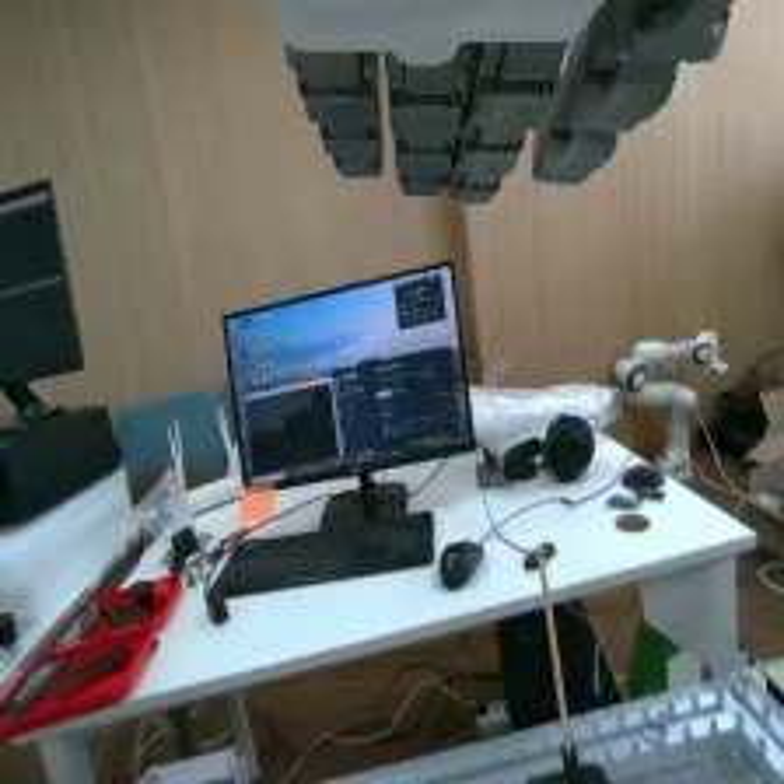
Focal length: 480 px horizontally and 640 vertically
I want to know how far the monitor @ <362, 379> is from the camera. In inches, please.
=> 42 in.
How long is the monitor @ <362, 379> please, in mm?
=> 527 mm.
